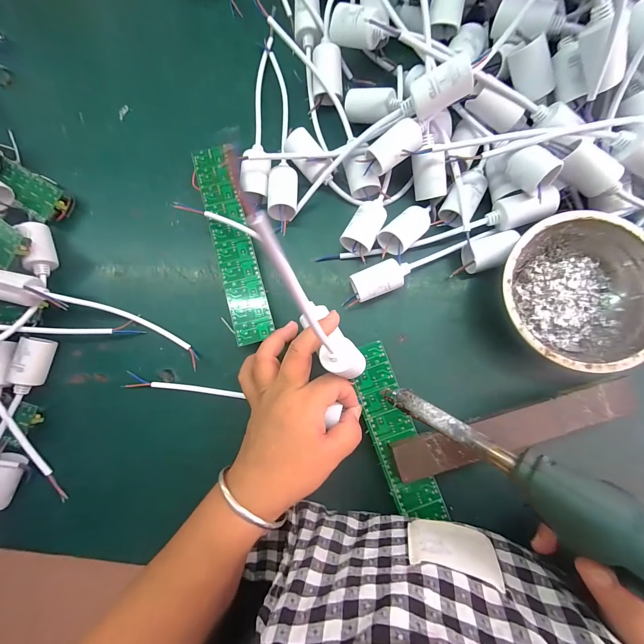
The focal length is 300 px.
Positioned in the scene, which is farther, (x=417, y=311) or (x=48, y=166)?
(x=48, y=166)

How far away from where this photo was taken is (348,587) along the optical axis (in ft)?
0.599

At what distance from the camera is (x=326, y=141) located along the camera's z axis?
30.5 cm

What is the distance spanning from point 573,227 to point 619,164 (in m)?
0.050

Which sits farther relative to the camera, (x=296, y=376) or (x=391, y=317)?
(x=391, y=317)

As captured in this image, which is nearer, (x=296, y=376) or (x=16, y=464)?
(x=296, y=376)

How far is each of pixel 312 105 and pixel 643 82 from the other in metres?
0.277

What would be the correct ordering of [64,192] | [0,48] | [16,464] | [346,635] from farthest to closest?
1. [0,48]
2. [64,192]
3. [16,464]
4. [346,635]

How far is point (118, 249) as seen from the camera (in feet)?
1.043

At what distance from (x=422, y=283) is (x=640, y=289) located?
0.175 m

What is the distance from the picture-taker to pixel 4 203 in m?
0.306

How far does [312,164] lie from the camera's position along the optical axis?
11.32 inches

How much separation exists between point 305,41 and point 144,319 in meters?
0.326

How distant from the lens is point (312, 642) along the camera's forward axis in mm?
159

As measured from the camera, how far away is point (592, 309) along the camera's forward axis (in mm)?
271

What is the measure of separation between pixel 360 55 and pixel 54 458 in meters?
0.497

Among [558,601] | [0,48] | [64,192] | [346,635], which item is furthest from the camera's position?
[0,48]

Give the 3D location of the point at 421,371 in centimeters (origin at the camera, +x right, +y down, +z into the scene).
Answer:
(9.3, 4.6, 28.4)

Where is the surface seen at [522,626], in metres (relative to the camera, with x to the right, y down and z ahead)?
(0.109, 0.166, 0.166)

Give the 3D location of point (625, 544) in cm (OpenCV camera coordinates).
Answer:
(14.7, 10.8, 14.8)

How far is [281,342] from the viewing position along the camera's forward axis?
0.258m

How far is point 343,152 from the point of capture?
274 millimetres

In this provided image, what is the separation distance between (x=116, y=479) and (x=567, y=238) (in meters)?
0.487
